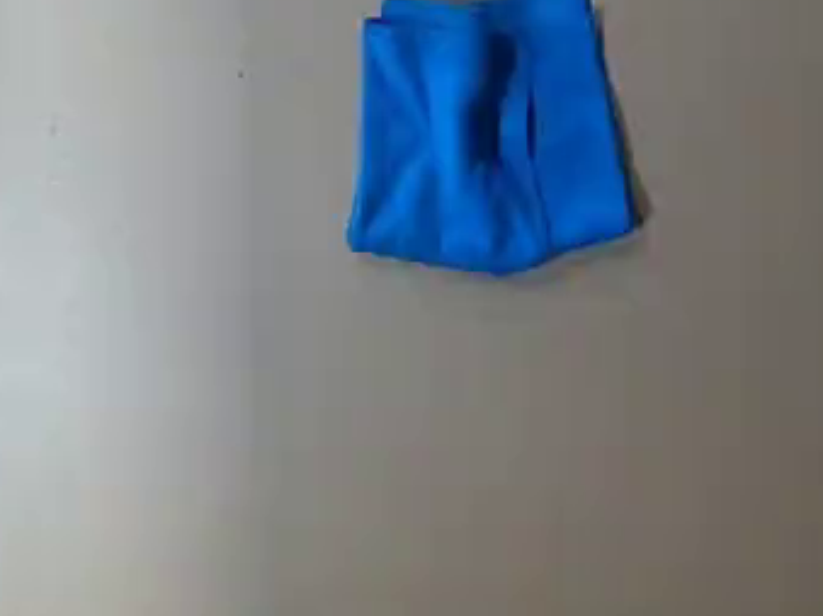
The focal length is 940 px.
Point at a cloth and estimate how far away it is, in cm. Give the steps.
Pixel: (494, 166)
Edge pixels: (363, 114), (605, 76)
Span in the image = √((605 − 363)² + (114 − 76)²) = 245 px
Physical span ≈ 13.8 cm
Distance = focal length × physical span ÷ span in the image = 940 × 13.8 ÷ 245 = 52.9 cm
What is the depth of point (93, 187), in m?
0.55
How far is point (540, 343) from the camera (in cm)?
57.3
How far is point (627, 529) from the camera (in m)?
0.60
